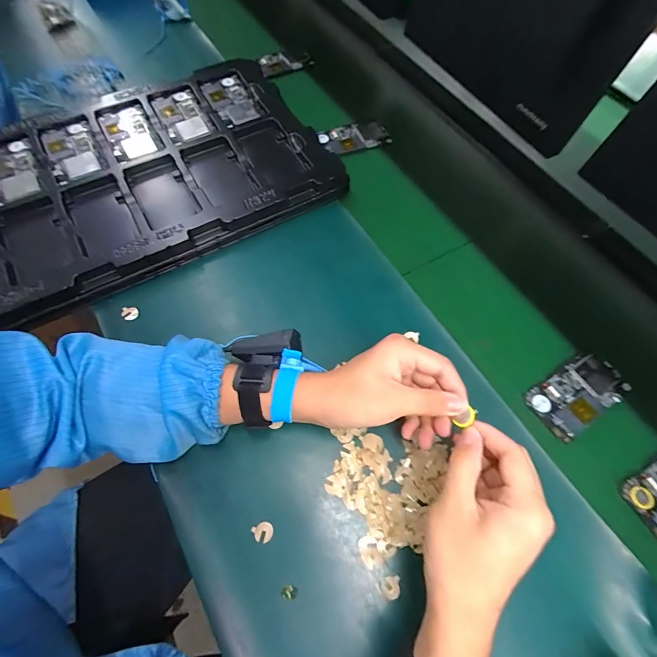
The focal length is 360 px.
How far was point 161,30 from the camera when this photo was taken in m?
0.69

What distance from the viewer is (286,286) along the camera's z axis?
22.12 inches

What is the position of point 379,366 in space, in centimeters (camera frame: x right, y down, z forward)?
(4.4, 3.3, 31.2)

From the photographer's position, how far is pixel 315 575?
331 mm

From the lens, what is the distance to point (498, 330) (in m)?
0.45

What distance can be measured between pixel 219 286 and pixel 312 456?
0.913ft

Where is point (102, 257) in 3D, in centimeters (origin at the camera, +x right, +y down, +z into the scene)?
(-27.1, -8.6, 43.1)

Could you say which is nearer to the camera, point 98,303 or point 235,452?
point 235,452

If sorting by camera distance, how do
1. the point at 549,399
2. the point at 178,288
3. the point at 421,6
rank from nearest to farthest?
the point at 549,399 → the point at 178,288 → the point at 421,6

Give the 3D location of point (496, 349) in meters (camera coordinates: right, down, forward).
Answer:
(0.206, 0.026, 0.440)

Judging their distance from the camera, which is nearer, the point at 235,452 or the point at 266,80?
the point at 235,452

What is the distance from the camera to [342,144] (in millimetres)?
591

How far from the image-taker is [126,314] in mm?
432

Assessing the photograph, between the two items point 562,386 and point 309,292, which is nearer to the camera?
point 562,386

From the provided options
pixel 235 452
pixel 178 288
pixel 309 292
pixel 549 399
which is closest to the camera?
pixel 235 452

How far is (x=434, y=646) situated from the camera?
0.24 metres

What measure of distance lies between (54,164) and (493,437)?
0.64 metres

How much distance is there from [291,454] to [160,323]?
0.881 ft

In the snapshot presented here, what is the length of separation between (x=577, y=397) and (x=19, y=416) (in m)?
0.55

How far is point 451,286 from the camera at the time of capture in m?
0.46

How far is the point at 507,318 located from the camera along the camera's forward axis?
45.9 cm

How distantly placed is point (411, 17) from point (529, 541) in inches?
32.63

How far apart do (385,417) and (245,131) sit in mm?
494
